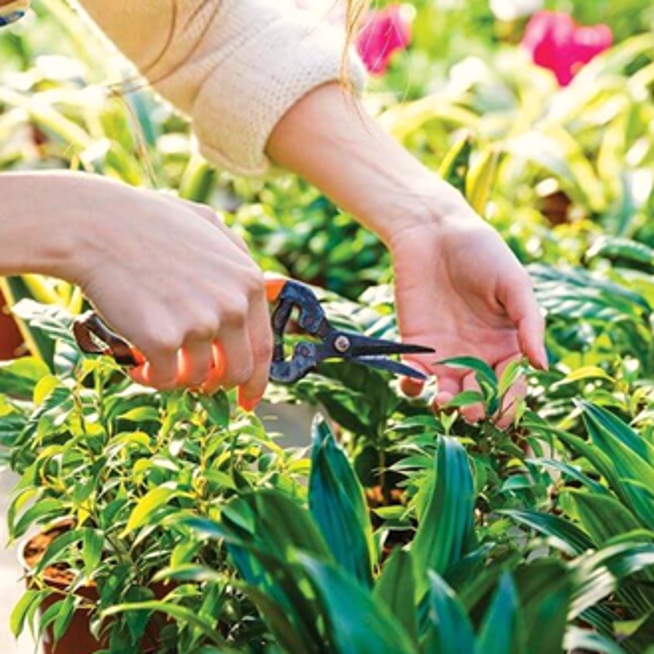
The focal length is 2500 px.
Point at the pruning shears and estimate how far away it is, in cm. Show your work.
Position in the image: (283, 315)
Edges: (72, 327), (430, 350)
Size in pixels = √((430 - 72)² + (350 - 327)²) = 359 px
Real size ≈ 19.3 cm
Depth = focal length × real size / size in pixels = 2500 × 19.3 / 359 = 134.4 cm
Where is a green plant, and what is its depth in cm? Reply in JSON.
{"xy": [402, 583], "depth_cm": 110.5}
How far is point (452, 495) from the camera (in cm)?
115.9
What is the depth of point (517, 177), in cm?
235.6
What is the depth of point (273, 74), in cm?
143.1
